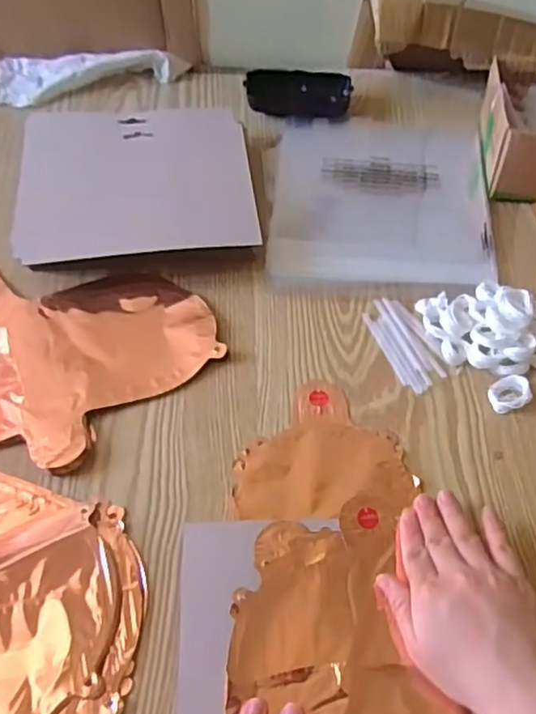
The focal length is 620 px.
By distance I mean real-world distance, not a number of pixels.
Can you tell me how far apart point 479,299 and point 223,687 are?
14.27 inches

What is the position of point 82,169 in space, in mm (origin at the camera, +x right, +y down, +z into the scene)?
(-163, -163, 604)

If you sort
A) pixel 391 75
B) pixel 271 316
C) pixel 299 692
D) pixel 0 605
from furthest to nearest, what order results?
pixel 391 75
pixel 271 316
pixel 0 605
pixel 299 692

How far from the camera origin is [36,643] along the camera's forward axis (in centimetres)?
37.4

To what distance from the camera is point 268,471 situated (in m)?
0.444

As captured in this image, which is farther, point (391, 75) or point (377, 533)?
point (391, 75)

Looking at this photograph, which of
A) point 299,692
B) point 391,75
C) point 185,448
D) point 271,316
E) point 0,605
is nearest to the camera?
point 299,692

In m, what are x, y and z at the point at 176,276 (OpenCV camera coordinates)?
(-0.077, -0.067, 0.566)

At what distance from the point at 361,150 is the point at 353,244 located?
137 mm

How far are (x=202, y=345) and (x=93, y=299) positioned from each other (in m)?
0.110

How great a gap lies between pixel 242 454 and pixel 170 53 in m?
0.492

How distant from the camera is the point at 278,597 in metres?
0.380

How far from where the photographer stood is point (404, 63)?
757mm

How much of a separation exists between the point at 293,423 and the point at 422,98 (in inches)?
17.89

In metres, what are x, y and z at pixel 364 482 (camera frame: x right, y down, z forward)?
(0.069, 0.090, 0.431)

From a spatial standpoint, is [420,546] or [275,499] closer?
[420,546]

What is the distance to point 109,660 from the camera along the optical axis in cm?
36.8

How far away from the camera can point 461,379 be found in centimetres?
49.1

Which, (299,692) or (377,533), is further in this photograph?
(377,533)

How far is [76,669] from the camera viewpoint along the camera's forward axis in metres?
0.362

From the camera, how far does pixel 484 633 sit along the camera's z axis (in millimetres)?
320

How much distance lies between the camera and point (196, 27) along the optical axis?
29.47 inches

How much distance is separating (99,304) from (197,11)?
1.247 ft
